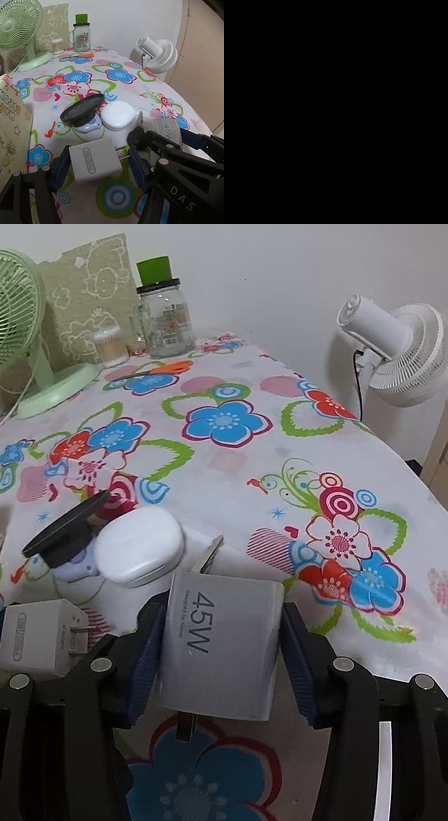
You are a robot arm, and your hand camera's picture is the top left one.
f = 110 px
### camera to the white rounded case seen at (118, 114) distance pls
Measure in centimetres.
15.0 centimetres

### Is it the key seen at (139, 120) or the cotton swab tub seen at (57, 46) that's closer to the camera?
The key

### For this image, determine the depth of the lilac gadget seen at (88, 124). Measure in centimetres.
14.9 centimetres

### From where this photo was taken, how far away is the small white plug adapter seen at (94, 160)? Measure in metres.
0.093 metres

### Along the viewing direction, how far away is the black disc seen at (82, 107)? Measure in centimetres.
15.1 centimetres

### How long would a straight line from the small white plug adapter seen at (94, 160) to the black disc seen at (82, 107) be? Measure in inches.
3.2 inches

